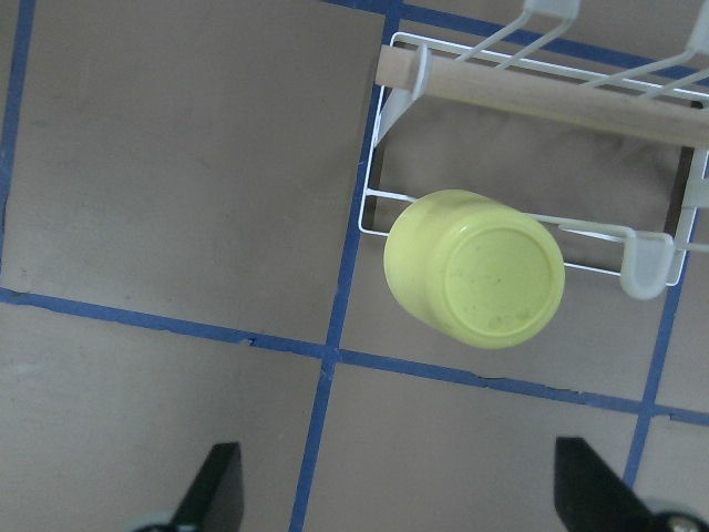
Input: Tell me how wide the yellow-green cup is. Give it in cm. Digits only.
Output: 5.7
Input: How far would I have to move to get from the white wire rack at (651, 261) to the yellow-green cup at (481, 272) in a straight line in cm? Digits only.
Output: 7.1
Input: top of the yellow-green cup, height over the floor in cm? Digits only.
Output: 15.9
